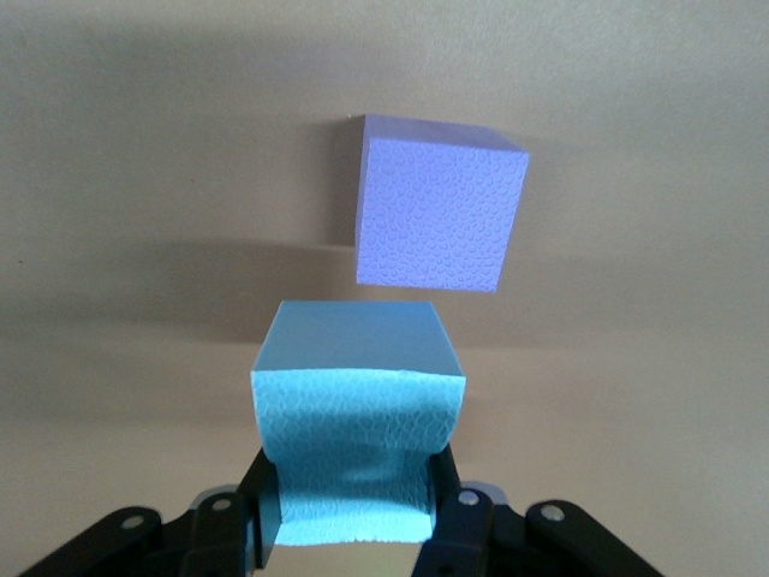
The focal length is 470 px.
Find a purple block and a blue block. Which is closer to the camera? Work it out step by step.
Purple block: at (441, 183), depth ≈ 17.4 cm
Blue block: at (358, 381), depth ≈ 13.3 cm
Compare the depths: 13.3 < 17.4
Closer: blue block
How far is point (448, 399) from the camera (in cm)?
13.6
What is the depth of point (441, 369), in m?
0.136
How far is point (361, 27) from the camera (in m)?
0.200
